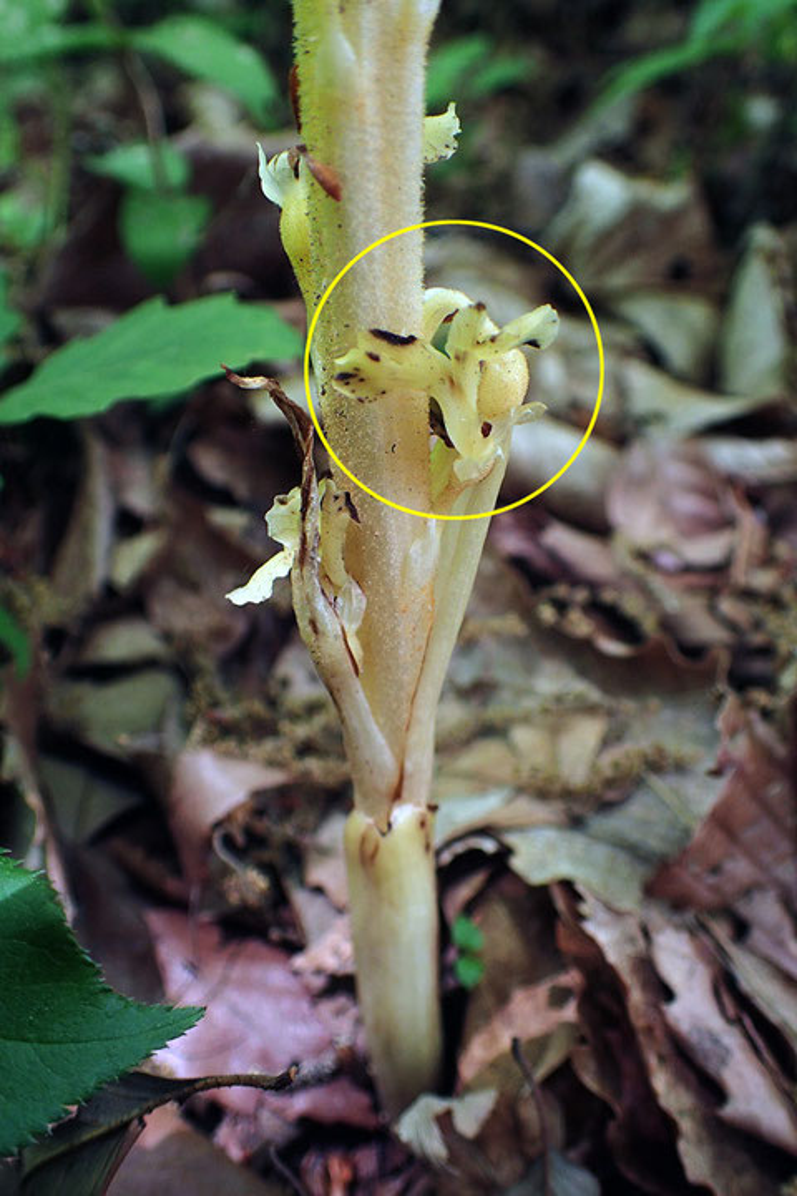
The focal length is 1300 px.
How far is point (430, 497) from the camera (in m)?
0.122
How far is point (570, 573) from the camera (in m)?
0.209
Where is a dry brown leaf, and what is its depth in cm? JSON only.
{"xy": [253, 1030], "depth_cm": 15.9}
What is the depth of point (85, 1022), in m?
0.112
